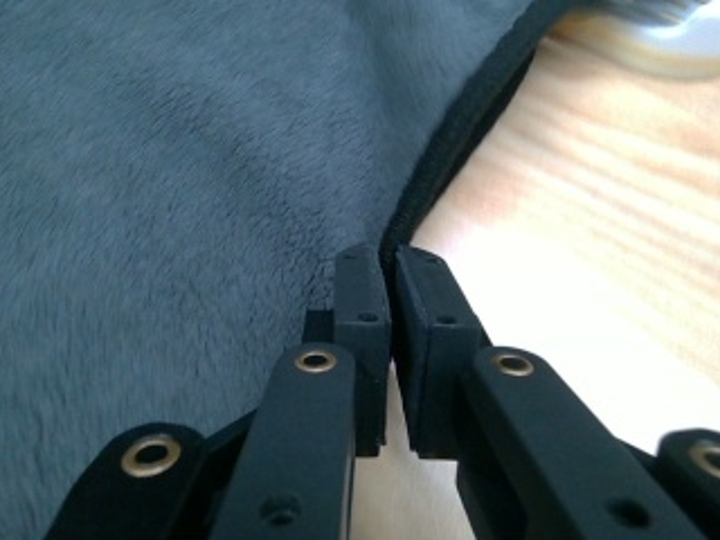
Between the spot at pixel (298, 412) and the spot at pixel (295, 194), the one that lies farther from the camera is the spot at pixel (295, 194).
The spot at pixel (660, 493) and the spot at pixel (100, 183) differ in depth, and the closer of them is the spot at pixel (660, 493).
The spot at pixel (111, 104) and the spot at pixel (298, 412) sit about 12.4 centimeters from each other.
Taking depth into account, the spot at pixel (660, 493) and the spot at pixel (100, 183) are 12.7 centimeters apart.
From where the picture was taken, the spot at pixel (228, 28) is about 17.0 centimeters away.
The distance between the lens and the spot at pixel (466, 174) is 14.6 centimeters.
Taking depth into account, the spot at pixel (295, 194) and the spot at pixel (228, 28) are 8.9 centimeters apart.
